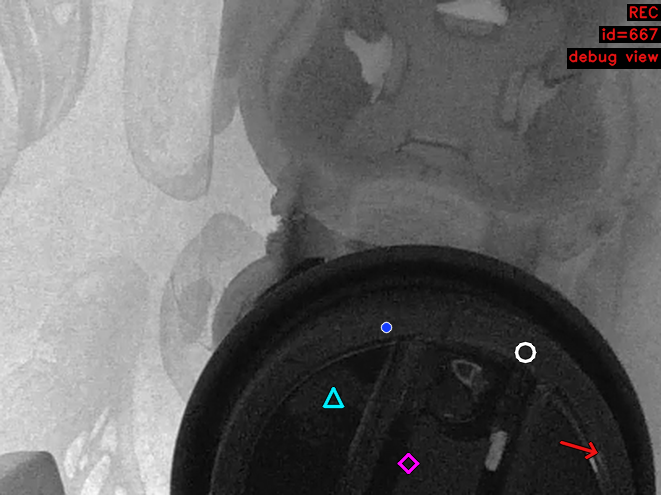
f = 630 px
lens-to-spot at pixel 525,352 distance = 10.9 cm
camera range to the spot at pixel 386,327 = 11.2 cm
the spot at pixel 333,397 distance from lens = 11.3 cm
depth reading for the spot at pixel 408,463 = 11.1 cm
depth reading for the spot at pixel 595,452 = 11.0 cm
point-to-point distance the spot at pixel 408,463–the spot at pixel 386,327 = 2.4 cm
